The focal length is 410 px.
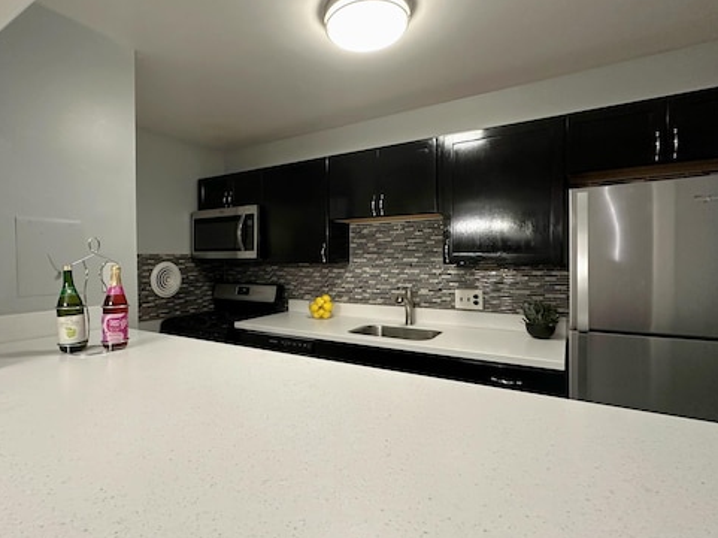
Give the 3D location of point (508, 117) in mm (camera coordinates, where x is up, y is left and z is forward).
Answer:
(874, -841, 2447)

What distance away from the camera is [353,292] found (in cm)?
298

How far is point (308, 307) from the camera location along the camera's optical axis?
3.16 m

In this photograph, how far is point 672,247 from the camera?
1626 millimetres

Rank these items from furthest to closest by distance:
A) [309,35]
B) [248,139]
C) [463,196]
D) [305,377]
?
[248,139] > [463,196] > [309,35] > [305,377]

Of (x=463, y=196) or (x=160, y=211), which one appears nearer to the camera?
(x=463, y=196)

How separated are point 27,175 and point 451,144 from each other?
6.53ft

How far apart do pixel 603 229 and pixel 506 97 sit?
111cm

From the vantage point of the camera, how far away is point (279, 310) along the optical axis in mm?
3265

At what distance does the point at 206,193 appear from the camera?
330 centimetres

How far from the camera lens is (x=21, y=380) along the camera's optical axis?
0.88 m

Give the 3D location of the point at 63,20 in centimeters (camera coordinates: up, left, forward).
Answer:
(98, 117, 150)

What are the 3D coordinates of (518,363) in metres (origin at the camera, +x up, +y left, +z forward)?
(-0.42, -0.69, 1.89)

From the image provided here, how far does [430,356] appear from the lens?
2.07m

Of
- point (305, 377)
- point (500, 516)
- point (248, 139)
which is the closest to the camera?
point (500, 516)

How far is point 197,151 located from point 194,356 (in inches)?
107

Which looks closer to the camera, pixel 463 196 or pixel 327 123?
pixel 463 196

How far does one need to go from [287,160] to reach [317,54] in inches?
55.2

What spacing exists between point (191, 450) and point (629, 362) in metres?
1.69

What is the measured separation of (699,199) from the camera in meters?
1.59

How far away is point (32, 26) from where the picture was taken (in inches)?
54.7

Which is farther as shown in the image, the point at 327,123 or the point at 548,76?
the point at 327,123

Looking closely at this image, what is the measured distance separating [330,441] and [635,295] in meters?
1.52
